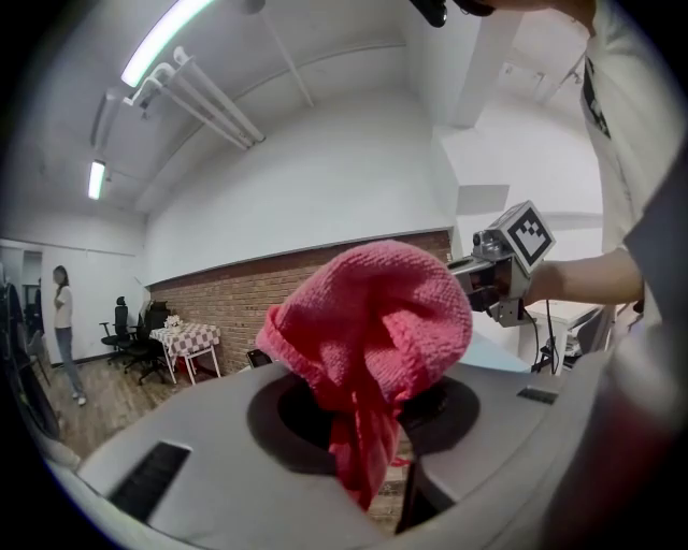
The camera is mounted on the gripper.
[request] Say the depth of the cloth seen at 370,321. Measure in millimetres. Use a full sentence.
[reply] Seen from the camera, the cloth seen at 370,321 lies at a depth of 80 mm.
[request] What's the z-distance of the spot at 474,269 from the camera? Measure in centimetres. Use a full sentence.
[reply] The camera sees the spot at 474,269 at a depth of 15.6 cm.
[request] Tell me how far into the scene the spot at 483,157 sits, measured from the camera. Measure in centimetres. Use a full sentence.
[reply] Measured from the camera, the spot at 483,157 is 74.8 cm away.
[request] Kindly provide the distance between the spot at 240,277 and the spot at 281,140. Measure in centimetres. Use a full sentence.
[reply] The direct distance between the spot at 240,277 and the spot at 281,140 works out to 149.2 cm.
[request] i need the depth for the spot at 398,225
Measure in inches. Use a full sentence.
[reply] The spot at 398,225 sits 42.8 in from the camera.
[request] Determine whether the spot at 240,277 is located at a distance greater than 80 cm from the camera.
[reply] Yes.
